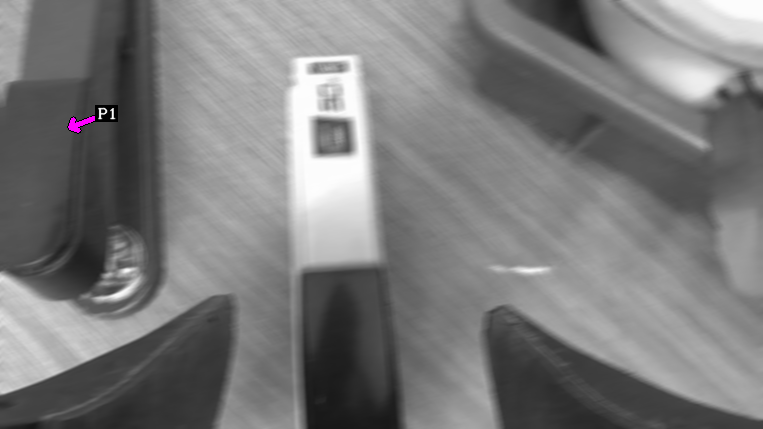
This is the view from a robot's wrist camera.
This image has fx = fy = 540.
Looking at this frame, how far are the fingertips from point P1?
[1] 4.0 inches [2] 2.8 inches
1
